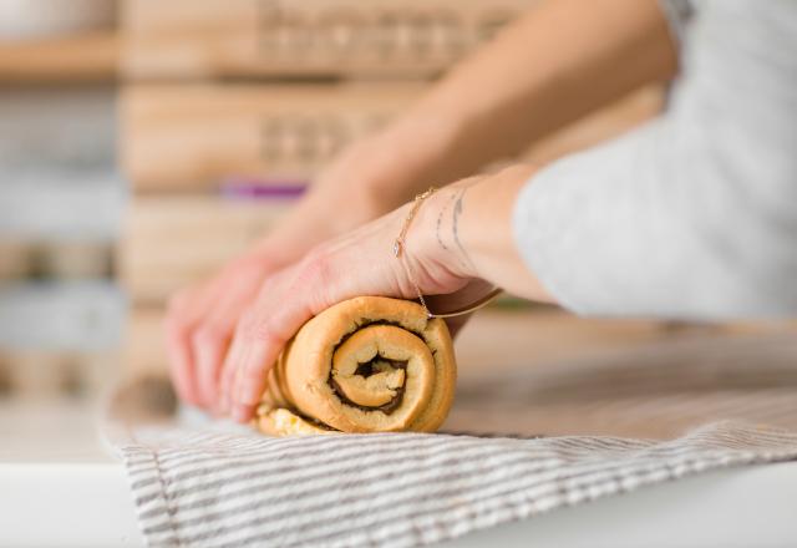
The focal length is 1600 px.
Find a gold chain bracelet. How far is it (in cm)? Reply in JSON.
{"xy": [411, 273], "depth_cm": 82.3}
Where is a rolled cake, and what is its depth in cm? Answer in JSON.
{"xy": [361, 371], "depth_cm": 82.7}
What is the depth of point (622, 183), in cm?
72.9
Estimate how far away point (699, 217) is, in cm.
69.9
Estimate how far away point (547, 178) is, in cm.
76.2
